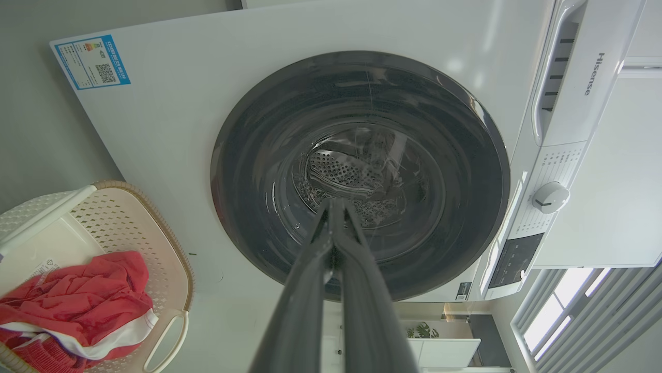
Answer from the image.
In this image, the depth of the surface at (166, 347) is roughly 441mm.
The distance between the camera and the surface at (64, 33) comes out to 387mm.
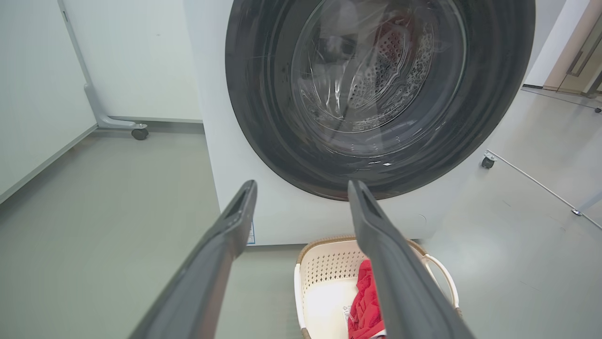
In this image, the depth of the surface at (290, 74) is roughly 374mm.
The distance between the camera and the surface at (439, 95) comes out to 426mm.
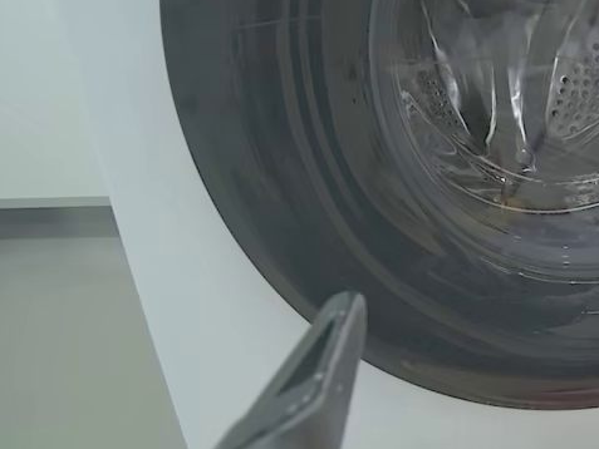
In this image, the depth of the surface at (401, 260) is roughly 395mm.
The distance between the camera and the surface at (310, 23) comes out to 337mm.
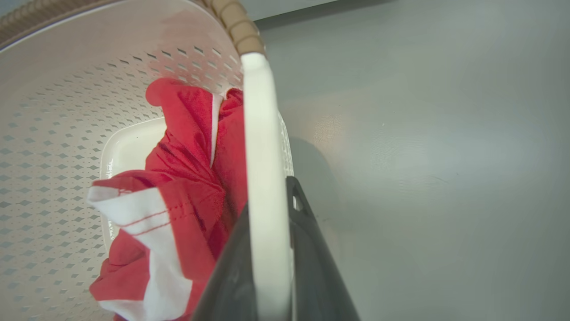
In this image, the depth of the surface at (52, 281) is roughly 207mm.
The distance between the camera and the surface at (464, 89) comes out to 195mm.
